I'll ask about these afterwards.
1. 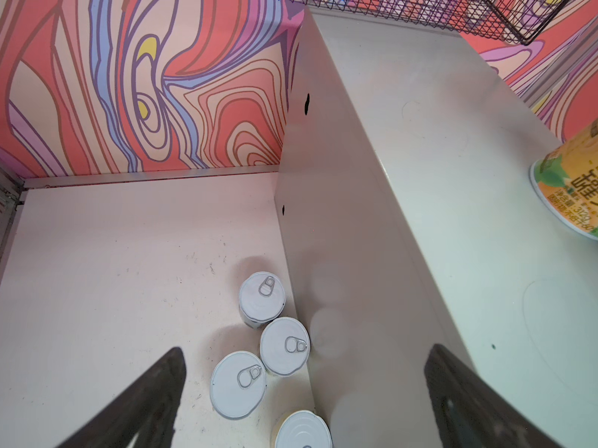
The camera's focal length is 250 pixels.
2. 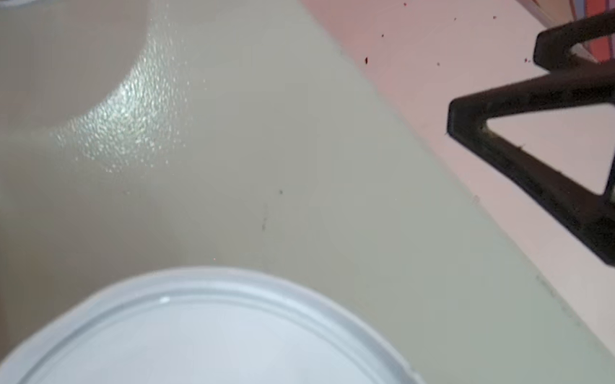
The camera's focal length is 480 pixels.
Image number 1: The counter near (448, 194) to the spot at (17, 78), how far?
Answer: That's roughly 588 mm.
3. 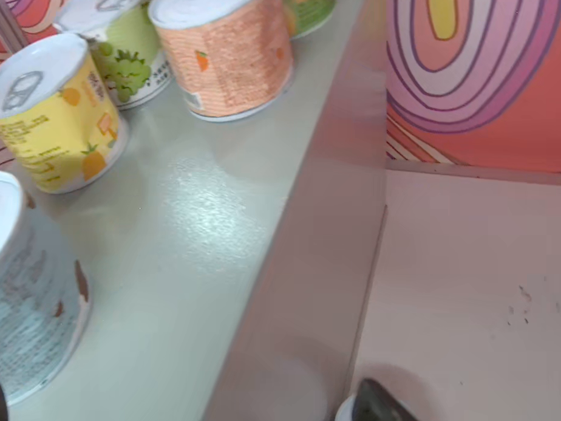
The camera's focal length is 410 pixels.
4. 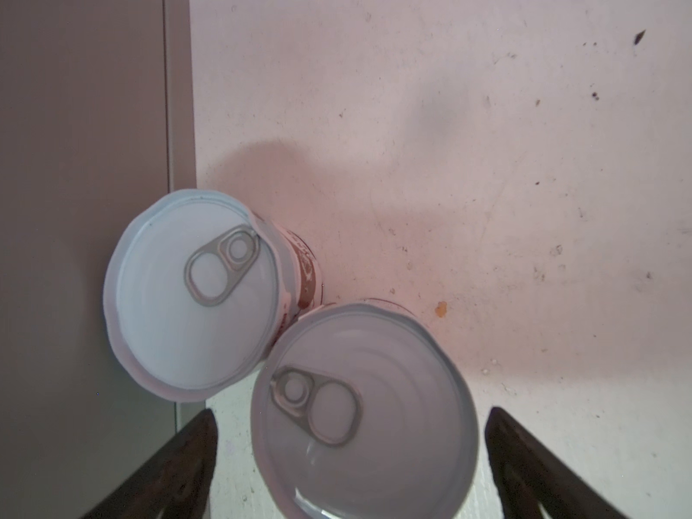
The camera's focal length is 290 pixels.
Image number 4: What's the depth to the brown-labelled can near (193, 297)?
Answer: Somewhere near 112 mm.
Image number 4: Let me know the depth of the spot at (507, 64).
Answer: Roughly 161 mm from the viewpoint.
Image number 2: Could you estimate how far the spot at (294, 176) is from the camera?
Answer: Close to 146 mm.
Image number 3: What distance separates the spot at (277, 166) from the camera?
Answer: About 216 mm.
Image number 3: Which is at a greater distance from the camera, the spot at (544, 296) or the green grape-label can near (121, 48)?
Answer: The spot at (544, 296).
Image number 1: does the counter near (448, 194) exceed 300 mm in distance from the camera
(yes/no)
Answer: No.
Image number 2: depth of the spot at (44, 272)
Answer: Close to 122 mm.
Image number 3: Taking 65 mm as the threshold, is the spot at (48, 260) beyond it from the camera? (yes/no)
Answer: Yes.
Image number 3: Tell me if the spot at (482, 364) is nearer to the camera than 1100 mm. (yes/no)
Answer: Yes.
